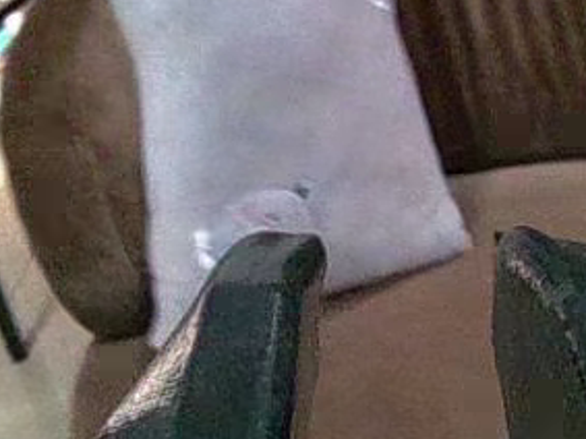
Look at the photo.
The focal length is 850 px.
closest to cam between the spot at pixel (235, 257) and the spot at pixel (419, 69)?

The spot at pixel (235, 257)

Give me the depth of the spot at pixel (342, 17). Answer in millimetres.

629 millimeters

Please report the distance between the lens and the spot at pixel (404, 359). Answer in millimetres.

594 millimeters

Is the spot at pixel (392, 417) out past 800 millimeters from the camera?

Nope

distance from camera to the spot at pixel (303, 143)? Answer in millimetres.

616 millimeters

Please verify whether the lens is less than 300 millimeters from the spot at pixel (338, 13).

Nope

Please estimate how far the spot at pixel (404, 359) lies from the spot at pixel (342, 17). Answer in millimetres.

256 millimeters

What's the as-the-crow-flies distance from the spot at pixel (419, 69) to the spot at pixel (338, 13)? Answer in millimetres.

223 millimeters

